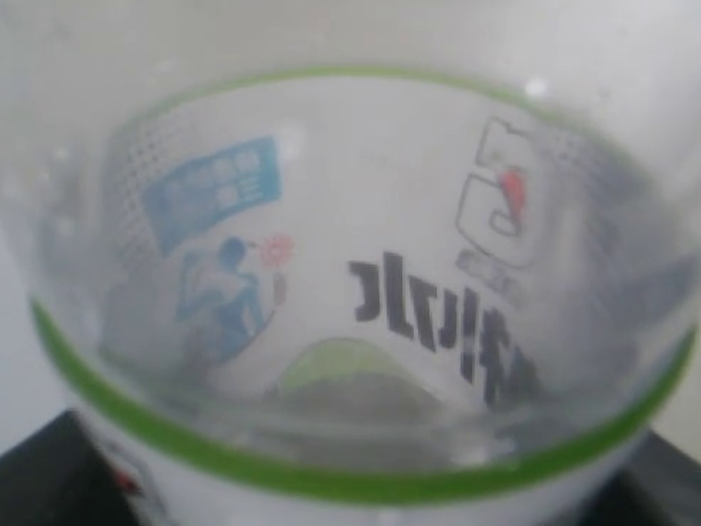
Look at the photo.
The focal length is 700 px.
(1) quick check: pixel (16, 285) or pixel (323, 330) closer to cam?
Solution: In the comparison between pixel (16, 285) and pixel (323, 330), the closer to the camera is pixel (323, 330).
(2) quick check: pixel (683, 407) or pixel (400, 344) closer to cam?
Solution: In the comparison between pixel (683, 407) and pixel (400, 344), the closer to the camera is pixel (400, 344).
(3) quick check: pixel (16, 388) or pixel (663, 404) closer to cam?
Solution: In the comparison between pixel (16, 388) and pixel (663, 404), the closer to the camera is pixel (663, 404).
(4) If you measured straight from pixel (16, 388) to pixel (683, 407) with a ruler, what would you get (m)?
Solution: distance from pixel (16, 388) to pixel (683, 407) is roughly 0.216 metres
(5) How much is the distance from pixel (323, 330) to pixel (400, 344) (m)?
Solution: The 3D distance between pixel (323, 330) and pixel (400, 344) comes to 0.020 metres.
